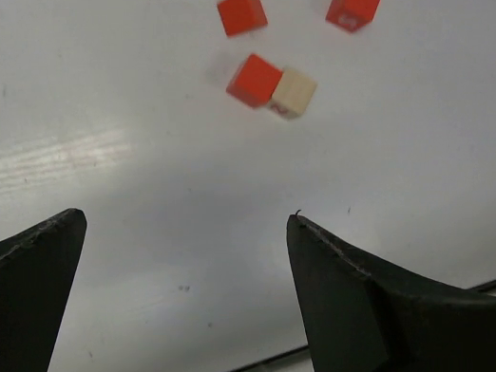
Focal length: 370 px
For the red-orange cube at (353, 7) and the pale tan cube at (292, 95), which is closer to the gripper's fingertips?
pale tan cube
Across the image, toward the red block at (241, 11), which way does the red-orange cube at (353, 7) need to go? Left or right?
left
Hey, if I nudge the gripper 0.1 metres forward, are the fingertips going to end up short of the red block at (241, 11)?
yes
Direction in the image for moving the red block at (241, 11) to the pale tan cube at (292, 95)? Answer up or down.
down
